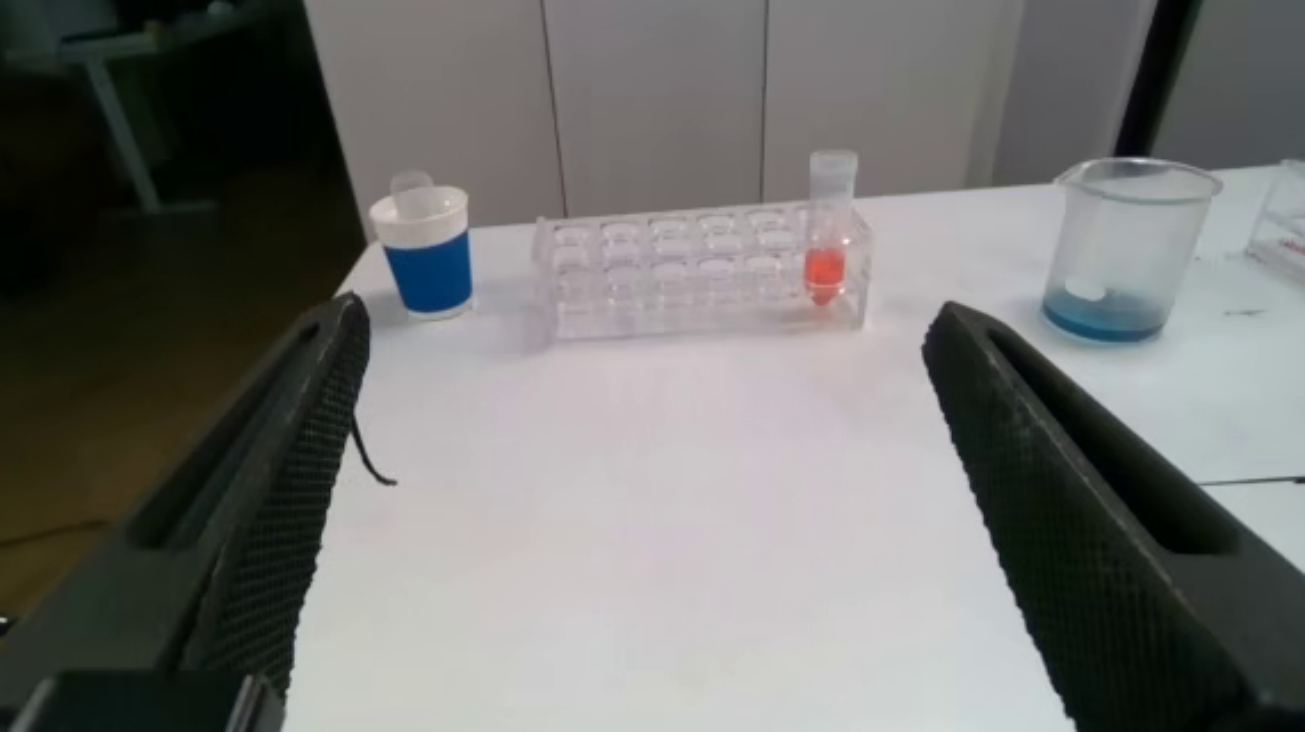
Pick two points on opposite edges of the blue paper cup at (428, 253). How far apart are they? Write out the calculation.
Actual span: about 6.2 cm
Opposite edges: (388, 256), (468, 251)
Span in pixels = sqrt((468 - 388)^2 + (256 - 251)^2) = 80 px
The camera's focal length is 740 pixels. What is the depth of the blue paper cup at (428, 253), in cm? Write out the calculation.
Distance from the camera = focal length * actual span / span in pixels = 740 * 6.2 / 80 = 57.4 cm
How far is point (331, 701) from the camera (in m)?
0.325
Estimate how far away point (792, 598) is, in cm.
34.5
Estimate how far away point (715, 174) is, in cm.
146.5
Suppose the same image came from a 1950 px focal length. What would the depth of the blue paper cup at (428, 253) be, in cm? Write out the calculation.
Distance from the camera = focal length * actual span / span in pixels = 1950 * 6.2 / 80 = 151.1 cm
